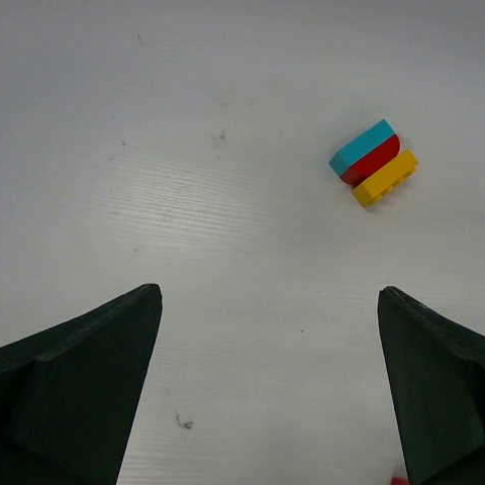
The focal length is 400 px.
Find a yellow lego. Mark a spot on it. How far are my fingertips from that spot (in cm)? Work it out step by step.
Where the fingertips would meet: at (266, 293), depth: about 14.9 cm
Yellow lego: at (369, 192), depth: about 37.8 cm
Forward = object depth - fingertip depth = 37.8 - 14.9 = 22.9 cm
Right of the fingertips: about 9.0 cm
Down from the fingertips: about -7.1 cm
Straight-line distance = sqrt(forward^2 + right^2 + down^2) = sqrt(22.9^2 + 9.0^2 + (-7.1)^2) = 25.6 cm
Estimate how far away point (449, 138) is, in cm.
43.6
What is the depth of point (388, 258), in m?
0.401
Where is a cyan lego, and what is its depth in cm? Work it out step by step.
Location: (371, 138)
Edges: (332, 168), (388, 125)
Apparent size = sqrt((388 - 332)^2 + (168 - 125)^2) = 71 px
True size: about 6.9 cm
Distance = focal length * true size / apparent size = 400 * 6.9 / 71 = 38.9 cm
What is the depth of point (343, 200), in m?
0.404
